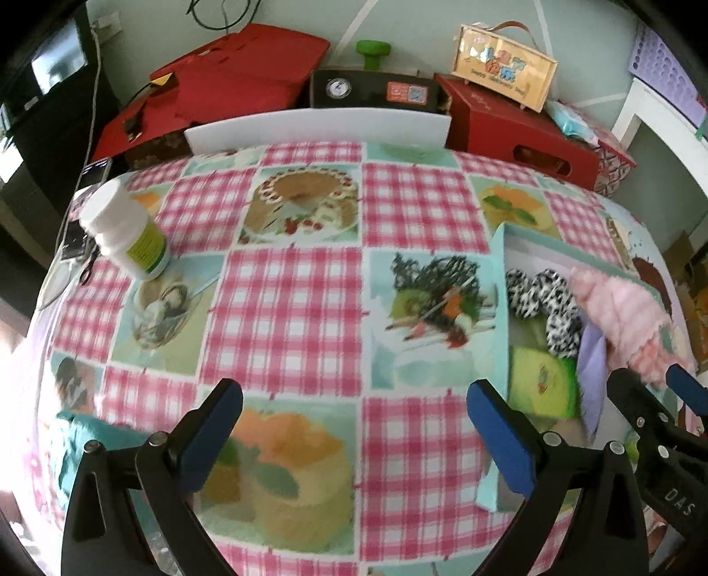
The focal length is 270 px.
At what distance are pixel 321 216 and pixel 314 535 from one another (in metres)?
0.263

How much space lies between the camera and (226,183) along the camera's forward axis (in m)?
0.271

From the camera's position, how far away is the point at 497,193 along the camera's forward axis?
26.9cm

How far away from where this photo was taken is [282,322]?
200 mm

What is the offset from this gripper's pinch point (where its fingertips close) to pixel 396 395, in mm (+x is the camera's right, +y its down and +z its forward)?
(30, 27, 45)

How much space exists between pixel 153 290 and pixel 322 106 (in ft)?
1.012

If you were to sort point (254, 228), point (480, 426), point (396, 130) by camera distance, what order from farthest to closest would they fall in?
1. point (396, 130)
2. point (254, 228)
3. point (480, 426)

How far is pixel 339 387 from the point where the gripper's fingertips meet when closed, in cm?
5.3

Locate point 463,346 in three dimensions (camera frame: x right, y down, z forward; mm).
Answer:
(83, 31, 191)

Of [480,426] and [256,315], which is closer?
[480,426]

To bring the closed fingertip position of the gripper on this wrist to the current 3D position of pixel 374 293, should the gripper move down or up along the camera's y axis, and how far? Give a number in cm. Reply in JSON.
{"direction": "up", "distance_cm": 4.4}

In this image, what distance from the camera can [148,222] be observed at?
0.610 ft

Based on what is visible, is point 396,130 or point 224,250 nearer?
point 224,250

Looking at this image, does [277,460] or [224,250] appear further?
[224,250]

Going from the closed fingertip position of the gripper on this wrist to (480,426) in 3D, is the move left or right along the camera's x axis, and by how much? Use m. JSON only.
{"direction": "right", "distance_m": 0.051}

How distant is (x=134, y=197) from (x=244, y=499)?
15.56 inches

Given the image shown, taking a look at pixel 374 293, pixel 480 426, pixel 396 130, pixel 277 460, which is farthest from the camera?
pixel 396 130

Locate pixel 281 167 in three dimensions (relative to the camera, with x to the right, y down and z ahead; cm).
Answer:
(-8.3, -15.9, 28.0)

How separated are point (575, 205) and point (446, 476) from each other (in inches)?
15.34

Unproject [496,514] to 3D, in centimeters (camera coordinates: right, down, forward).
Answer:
(10.4, 15.1, 13.1)

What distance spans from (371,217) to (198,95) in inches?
13.31

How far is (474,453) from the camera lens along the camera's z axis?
0.155 meters

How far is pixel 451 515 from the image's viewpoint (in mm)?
136

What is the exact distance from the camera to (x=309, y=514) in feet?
0.454

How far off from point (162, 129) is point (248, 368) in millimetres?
452

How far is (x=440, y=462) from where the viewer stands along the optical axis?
153 millimetres

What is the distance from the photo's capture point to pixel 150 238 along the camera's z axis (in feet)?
0.625
